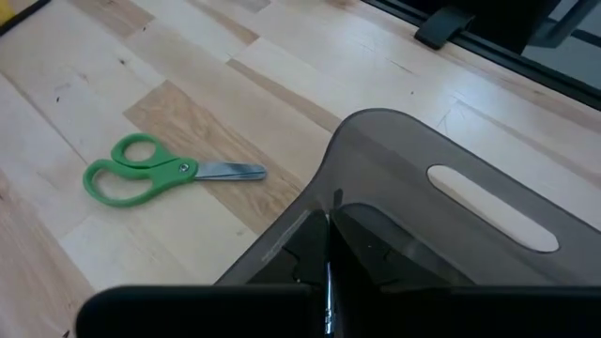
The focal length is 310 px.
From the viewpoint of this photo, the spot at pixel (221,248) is 19 centimeters away.
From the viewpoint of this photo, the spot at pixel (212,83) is 26 centimeters away.
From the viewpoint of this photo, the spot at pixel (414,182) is 21 centimeters away.
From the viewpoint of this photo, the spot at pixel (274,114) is 24 centimeters away.
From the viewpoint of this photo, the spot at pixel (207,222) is 20 centimeters away.
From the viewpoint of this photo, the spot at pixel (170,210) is 20 centimeters away.
